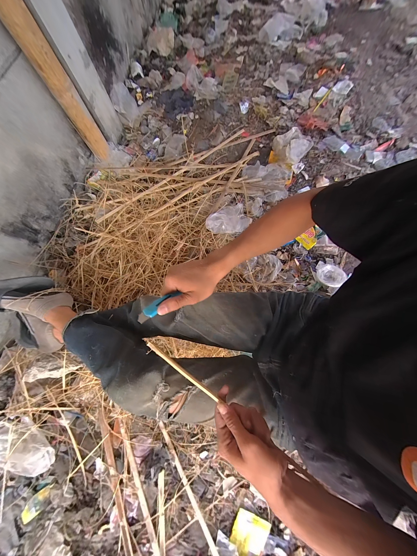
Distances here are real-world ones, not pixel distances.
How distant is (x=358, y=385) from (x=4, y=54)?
1.339 m

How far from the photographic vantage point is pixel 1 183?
66.9cm

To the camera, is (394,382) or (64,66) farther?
(64,66)

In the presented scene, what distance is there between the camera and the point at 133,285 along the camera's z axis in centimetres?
76.4

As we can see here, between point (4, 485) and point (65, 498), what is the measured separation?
239mm

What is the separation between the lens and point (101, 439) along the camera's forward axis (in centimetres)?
65.8

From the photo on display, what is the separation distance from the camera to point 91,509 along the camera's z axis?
0.607m

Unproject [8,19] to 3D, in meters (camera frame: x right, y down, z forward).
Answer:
(-0.619, -0.801, 0.570)

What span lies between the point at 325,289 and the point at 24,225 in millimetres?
1271

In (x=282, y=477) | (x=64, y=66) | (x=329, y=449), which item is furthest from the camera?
(x=64, y=66)

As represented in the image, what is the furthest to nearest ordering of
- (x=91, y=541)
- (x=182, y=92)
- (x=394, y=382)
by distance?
(x=182, y=92)
(x=91, y=541)
(x=394, y=382)

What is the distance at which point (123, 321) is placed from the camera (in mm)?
587

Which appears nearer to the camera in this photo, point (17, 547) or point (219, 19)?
point (17, 547)

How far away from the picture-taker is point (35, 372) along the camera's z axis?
637 millimetres

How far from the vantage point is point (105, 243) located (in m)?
0.868

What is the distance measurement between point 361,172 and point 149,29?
5.466 ft

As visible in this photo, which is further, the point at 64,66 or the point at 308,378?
the point at 64,66

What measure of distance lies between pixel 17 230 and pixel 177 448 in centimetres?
102.6

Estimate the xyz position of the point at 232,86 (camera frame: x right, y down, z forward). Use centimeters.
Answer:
(14.4, -112.8, 108.6)

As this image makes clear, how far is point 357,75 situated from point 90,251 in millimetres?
1738

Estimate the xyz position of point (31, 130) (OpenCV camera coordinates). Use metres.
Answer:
(-0.702, -0.584, 0.728)

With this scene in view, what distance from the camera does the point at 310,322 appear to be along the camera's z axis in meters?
0.416

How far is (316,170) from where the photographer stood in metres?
0.896
